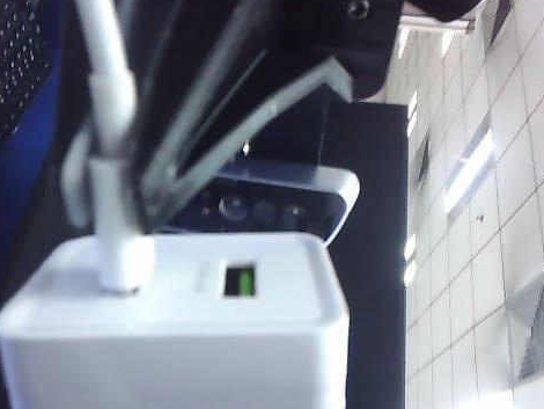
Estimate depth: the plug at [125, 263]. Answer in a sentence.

The depth is 7.5 centimetres.

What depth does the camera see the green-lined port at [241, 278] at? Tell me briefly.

7.9 centimetres from the camera.

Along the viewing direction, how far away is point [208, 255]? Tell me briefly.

Estimated at 8.3 centimetres.

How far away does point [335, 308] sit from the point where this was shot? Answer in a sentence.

It's about 7.4 centimetres away.

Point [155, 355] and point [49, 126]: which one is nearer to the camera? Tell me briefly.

Should be point [155, 355].

